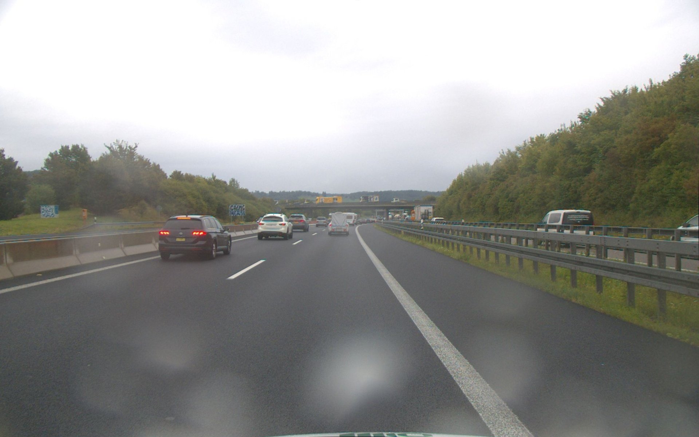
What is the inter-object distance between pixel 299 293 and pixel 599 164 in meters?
44.1

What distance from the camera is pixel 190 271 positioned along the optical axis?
16074mm

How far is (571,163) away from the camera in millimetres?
60161

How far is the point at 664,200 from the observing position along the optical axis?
132 feet

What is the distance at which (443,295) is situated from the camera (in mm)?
11542

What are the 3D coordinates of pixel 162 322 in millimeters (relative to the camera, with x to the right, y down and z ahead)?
(-2772, 1469, 8434)

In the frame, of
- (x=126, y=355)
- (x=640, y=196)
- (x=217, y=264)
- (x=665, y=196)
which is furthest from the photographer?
(x=640, y=196)

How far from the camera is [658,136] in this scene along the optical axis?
144 ft

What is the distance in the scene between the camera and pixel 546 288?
13069 mm

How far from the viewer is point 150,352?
6.61 metres

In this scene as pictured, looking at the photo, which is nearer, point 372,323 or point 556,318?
point 372,323

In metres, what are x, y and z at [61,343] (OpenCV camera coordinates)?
(-3.50, 1.46, 7.00)

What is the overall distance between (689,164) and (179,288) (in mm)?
36709

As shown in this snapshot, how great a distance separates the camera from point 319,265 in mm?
18319

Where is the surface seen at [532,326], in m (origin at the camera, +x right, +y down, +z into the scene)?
(2.51, 1.51, 8.36)

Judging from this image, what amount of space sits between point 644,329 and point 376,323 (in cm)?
382

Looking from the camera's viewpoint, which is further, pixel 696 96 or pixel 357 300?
pixel 696 96

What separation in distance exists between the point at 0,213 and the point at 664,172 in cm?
6421

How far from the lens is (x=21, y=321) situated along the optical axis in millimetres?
8481

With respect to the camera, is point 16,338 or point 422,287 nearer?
point 16,338

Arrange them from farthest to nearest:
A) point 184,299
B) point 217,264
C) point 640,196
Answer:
point 640,196 → point 217,264 → point 184,299

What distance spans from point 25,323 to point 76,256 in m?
9.23

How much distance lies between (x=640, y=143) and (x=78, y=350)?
147 ft
